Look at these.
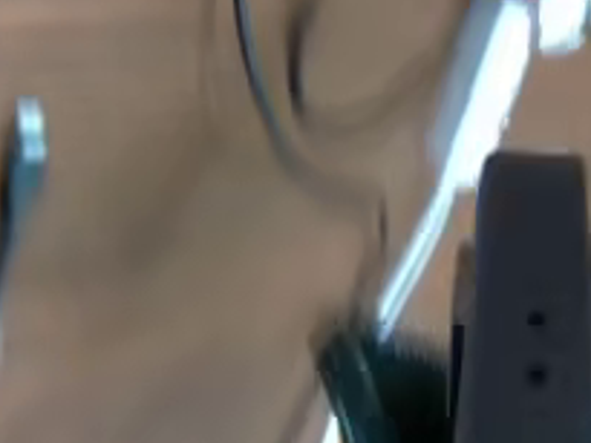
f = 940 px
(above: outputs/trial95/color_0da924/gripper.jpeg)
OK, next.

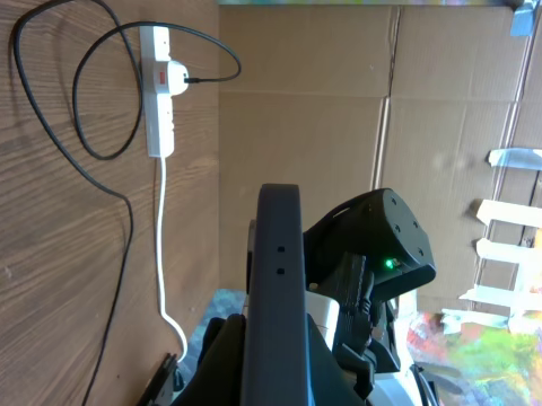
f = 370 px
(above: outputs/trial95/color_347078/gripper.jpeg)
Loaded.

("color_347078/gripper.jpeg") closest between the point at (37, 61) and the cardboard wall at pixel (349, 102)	the point at (37, 61)
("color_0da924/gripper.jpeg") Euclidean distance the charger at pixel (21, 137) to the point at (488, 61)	12.6 in
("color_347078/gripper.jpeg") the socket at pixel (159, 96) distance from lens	22.4 in
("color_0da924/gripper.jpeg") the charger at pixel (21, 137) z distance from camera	12.6 in
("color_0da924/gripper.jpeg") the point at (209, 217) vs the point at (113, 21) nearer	the point at (113, 21)
